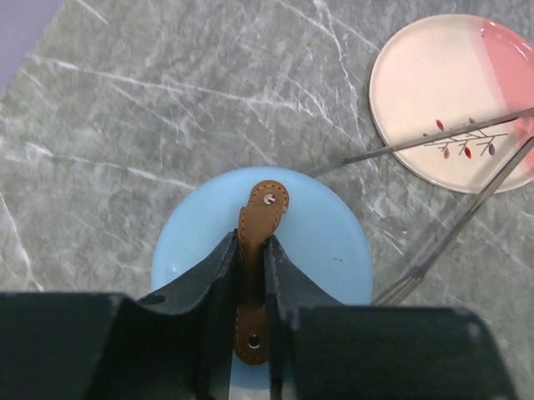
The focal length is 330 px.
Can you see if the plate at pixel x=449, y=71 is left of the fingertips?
No.
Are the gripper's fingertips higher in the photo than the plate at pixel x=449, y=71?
No.
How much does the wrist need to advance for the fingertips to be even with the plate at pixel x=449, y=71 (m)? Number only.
0.26
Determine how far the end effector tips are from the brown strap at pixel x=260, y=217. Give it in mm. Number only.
15
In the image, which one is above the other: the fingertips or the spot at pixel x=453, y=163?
The spot at pixel x=453, y=163.
